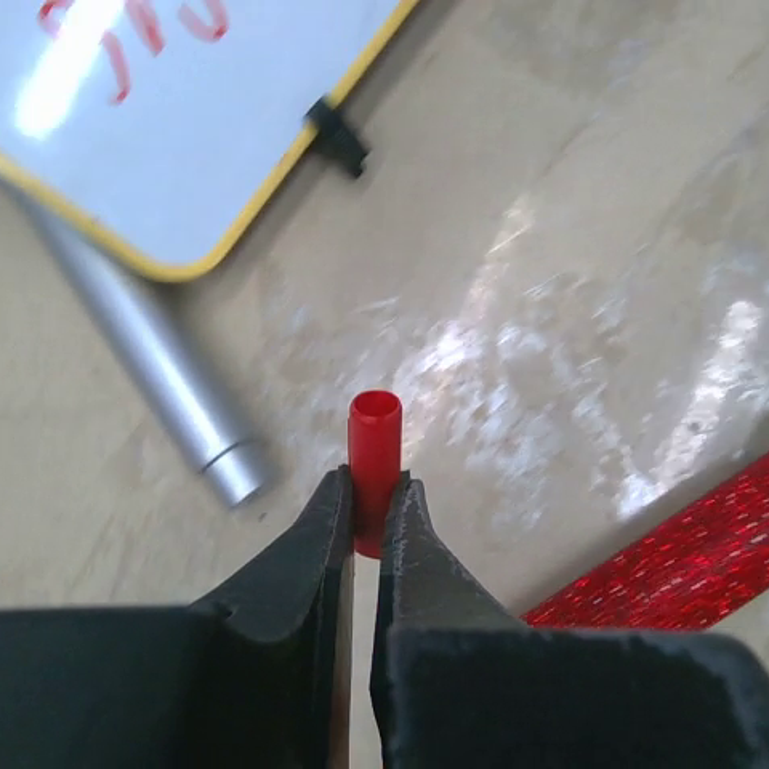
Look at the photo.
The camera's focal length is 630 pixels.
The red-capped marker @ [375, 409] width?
1.0 cm
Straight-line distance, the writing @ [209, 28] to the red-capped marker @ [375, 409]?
21.0 cm
